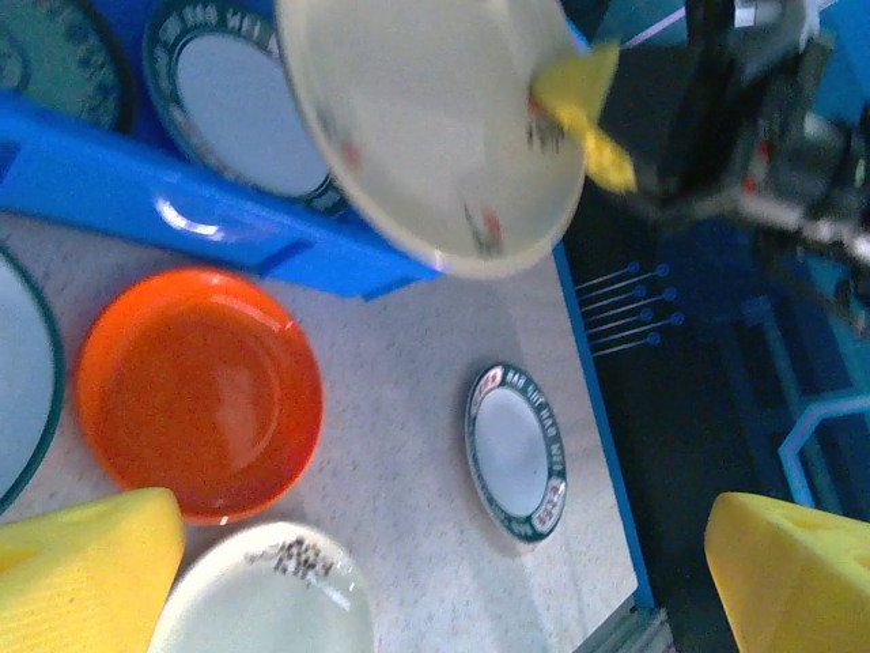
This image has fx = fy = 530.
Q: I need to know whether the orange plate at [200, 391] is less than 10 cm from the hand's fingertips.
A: No.
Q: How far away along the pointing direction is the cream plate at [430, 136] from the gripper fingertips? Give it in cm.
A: The cream plate at [430, 136]: 15.0 cm.
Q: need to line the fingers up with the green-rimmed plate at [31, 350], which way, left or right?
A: left
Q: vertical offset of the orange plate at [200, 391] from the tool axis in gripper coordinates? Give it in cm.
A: It's 10.6 cm down in the gripper's frame.
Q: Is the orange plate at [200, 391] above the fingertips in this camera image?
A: Yes.
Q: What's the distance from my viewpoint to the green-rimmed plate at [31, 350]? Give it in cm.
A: Depth: 24.9 cm.
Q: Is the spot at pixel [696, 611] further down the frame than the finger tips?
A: Yes.
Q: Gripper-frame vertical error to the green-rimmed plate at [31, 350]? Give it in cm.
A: Move 5.0 cm down.
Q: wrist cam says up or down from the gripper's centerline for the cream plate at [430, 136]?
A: The answer is up.
